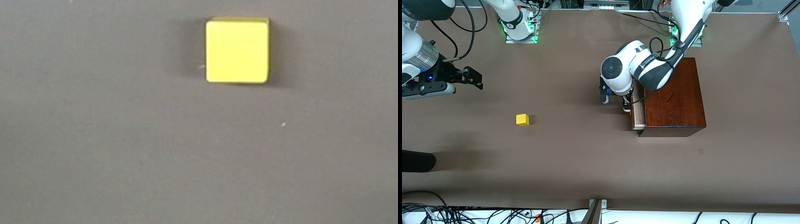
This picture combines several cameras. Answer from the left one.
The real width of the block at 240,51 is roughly 0.056m.
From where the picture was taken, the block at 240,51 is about 0.539m away.
